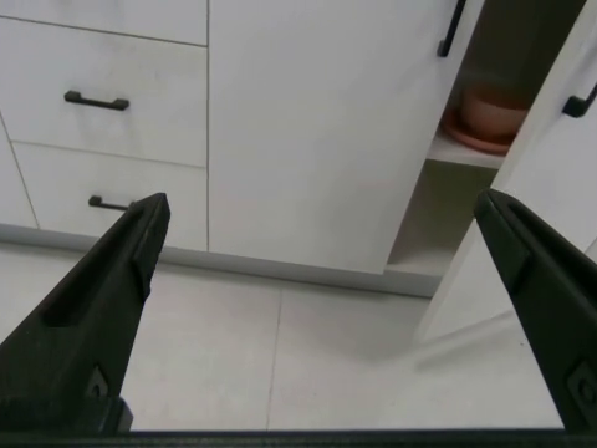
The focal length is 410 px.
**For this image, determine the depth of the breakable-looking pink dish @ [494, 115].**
about 0.748 m

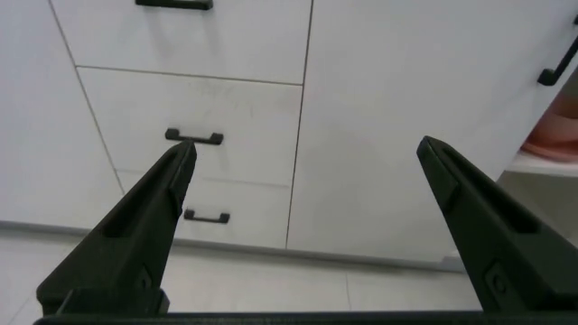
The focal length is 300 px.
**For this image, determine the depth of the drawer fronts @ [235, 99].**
about 0.485 m

